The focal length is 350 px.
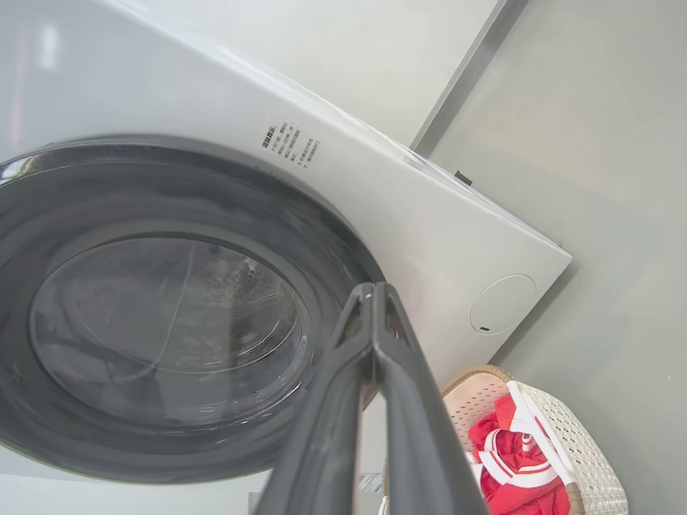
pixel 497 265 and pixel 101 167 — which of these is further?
pixel 497 265

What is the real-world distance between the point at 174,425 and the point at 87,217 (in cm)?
33.1

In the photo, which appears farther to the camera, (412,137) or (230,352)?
(412,137)

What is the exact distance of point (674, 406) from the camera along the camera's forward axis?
0.342m

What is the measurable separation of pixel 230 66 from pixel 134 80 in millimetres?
80

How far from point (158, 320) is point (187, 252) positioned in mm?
118

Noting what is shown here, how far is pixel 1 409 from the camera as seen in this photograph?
0.423 metres

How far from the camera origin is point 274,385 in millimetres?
517

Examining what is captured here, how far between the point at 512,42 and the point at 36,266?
1.123 metres

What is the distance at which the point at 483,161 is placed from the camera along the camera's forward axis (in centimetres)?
86.5

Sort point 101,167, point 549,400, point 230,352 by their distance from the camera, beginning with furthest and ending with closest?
point 230,352 → point 549,400 → point 101,167

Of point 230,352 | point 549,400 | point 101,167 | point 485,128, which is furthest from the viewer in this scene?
point 485,128

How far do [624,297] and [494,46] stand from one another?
85.5 centimetres

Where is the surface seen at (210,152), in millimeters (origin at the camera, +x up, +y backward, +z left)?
(93, -338, 118)

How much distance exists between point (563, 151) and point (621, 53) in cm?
19.5

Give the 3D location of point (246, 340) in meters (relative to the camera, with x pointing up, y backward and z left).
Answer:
(-0.120, -0.518, 0.139)

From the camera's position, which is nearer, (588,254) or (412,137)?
(588,254)

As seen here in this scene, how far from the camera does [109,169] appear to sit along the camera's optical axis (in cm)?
32.9

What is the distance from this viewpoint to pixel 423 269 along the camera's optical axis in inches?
18.11

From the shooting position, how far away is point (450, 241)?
1.476ft

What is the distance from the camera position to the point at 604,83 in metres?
0.611

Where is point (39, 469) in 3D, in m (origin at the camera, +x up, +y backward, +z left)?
(-0.301, -0.509, 0.432)

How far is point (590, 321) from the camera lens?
0.474 meters
